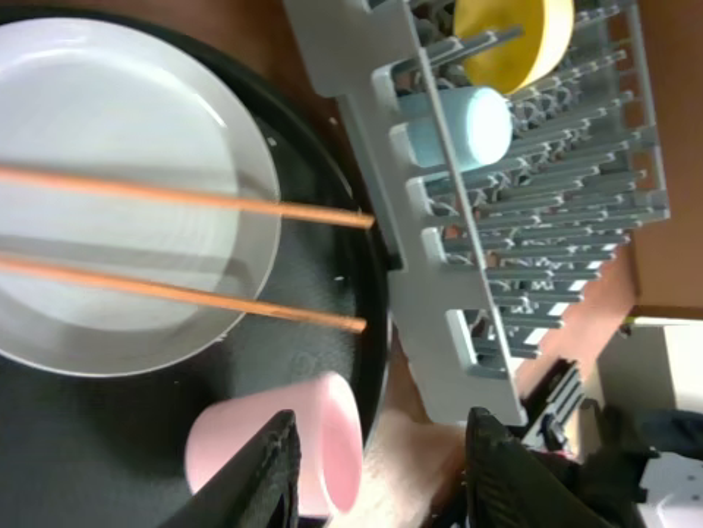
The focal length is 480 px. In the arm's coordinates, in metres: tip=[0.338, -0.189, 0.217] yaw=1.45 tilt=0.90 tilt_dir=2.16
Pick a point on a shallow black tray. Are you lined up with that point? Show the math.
Shallow black tray: pixel (51, 449)
Going straight down, the gripper lands at: (102, 348)
Gap right in the image: about -0.019 m
Gap up in the image: about -0.051 m
Image right, in the arm's axes = (cos(yaw), sin(yaw)) = (cos(1.45), sin(1.45)) = (0.121, 0.993)
Image up, in the arm's axes = (-sin(yaw), cos(yaw)) = (-0.993, 0.121)
Move = gap right * image right + gap up * image up = -0.019 * (0.121, 0.993) + (-0.051) * (-0.993, 0.121) = (0.048, -0.025) m
Target = tip + move = (0.338, -0.189) + (0.048, -0.025) = (0.386, -0.214) m
Length of the move = sqrt(0.048^2 + (-0.025)^2) = 0.054 m
Lined up (within 0.02 m)? 0.054 >= 0.02, so no
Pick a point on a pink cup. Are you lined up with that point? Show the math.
Pink cup: pixel (318, 398)
Going straight down, the gripper lands at: (102, 348)
Gap right in the image: about 0.085 m
Gap up in the image: about -0.024 m
Image right, in the arm's axes = (cos(yaw), sin(yaw)) = (cos(1.45), sin(1.45)) = (0.121, 0.993)
Image up, in the arm's axes = (-sin(yaw), cos(yaw)) = (-0.993, 0.121)
Move = gap right * image right + gap up * image up = 0.085 * (0.121, 0.993) + (-0.024) * (-0.993, 0.121) = (0.034, 0.082) m
Target = tip + move = (0.338, -0.189) + (0.034, 0.082) = (0.372, -0.107) m
Length of the move = sqrt(0.034^2 + 0.082^2) = 0.089 m
Lined up (within 0.02 m)? 0.089 >= 0.02, so no
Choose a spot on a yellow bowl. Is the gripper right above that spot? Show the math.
Yellow bowl: pixel (520, 60)
Going straight down, the gripper lands at: (102, 348)
Gap right in the image: about 0.290 m
Gap up in the image: about 0.239 m
Image right, in the arm's axes = (cos(yaw), sin(yaw)) = (cos(1.45), sin(1.45)) = (0.121, 0.993)
Image up, in the arm's axes = (-sin(yaw), cos(yaw)) = (-0.993, 0.121)
Move = gap right * image right + gap up * image up = 0.290 * (0.121, 0.993) + 0.239 * (-0.993, 0.121) = (-0.202, 0.317) m
Target = tip + move = (0.338, -0.189) + (-0.202, 0.317) = (0.136, 0.128) m
Length of the move = sqrt((-0.202)^2 + 0.317^2) = 0.376 m
Lined up (within 0.02 m)? 0.376 >= 0.02, so no
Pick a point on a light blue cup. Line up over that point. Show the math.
Light blue cup: pixel (475, 103)
Going straight down, the gripper lands at: (102, 348)
Gap right in the image: about 0.207 m
Gap up in the image: about 0.171 m
Image right, in the arm's axes = (cos(yaw), sin(yaw)) = (cos(1.45), sin(1.45)) = (0.121, 0.993)
Image up, in the arm's axes = (-sin(yaw), cos(yaw)) = (-0.993, 0.121)
Move = gap right * image right + gap up * image up = 0.207 * (0.121, 0.993) + 0.171 * (-0.993, 0.121) = (-0.145, 0.226) m
Target = tip + move = (0.338, -0.189) + (-0.145, 0.226) = (0.193, 0.037) m
Length of the move = sqrt((-0.145)^2 + 0.226^2) = 0.269 m
Lined up before the move (within 0.02 m)? 0.269 >= 0.02, so no
